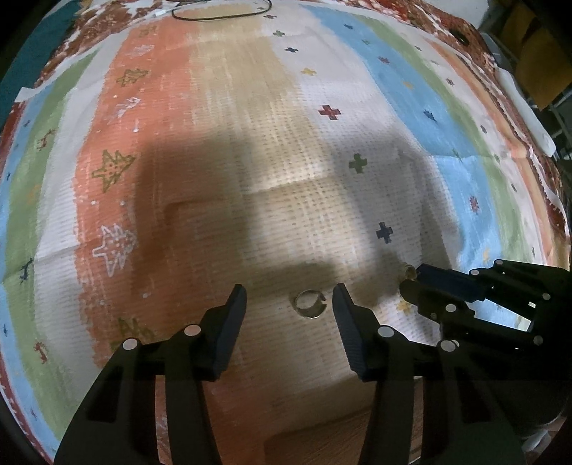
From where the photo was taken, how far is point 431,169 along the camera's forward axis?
16.9 centimetres

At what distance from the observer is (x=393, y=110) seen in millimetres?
184

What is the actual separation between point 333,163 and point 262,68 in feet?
0.431

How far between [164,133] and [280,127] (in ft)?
0.308

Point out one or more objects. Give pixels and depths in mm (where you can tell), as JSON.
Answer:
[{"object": "silver ring", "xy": [309, 304]}, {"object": "black cord", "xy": [222, 13]}, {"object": "gold ring", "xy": [408, 269]}, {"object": "striped cloth", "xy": [250, 142], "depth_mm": 151}]

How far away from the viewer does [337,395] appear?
0.120 meters

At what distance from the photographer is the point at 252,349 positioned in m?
0.119

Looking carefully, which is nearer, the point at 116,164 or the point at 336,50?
the point at 116,164

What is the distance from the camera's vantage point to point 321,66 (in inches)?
7.34

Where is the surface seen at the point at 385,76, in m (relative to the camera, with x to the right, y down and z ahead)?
(0.119, -0.199, 0.203)

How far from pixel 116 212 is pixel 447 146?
0.321 meters

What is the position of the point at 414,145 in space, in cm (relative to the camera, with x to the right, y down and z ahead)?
(12.0, -8.7, 17.4)

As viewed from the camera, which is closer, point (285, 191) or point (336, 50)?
point (285, 191)

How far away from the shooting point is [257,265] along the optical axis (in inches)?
5.23

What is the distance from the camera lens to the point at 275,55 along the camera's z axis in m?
0.182

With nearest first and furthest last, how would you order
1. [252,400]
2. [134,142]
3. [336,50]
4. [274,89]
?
1. [252,400]
2. [134,142]
3. [274,89]
4. [336,50]

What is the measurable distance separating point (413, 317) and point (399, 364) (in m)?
0.102

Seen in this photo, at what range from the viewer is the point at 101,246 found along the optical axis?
0.113 m
